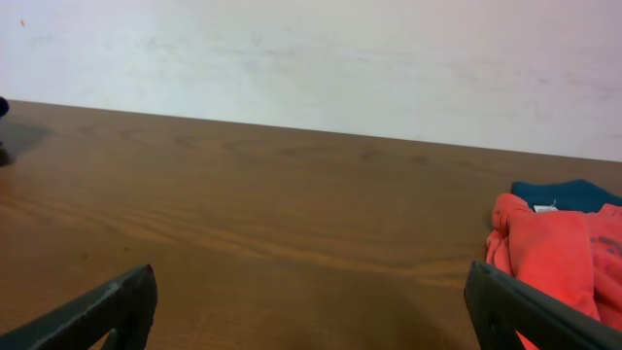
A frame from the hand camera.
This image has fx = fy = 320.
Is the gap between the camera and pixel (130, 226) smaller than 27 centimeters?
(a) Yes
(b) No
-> b
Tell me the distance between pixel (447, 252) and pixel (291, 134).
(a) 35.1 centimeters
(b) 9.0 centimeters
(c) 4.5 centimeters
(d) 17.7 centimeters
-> a
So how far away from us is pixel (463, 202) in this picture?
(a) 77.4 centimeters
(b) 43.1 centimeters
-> b
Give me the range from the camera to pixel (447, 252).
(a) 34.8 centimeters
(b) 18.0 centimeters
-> a
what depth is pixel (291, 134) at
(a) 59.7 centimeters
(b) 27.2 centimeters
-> a
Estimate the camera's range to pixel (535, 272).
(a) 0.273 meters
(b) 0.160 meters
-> a
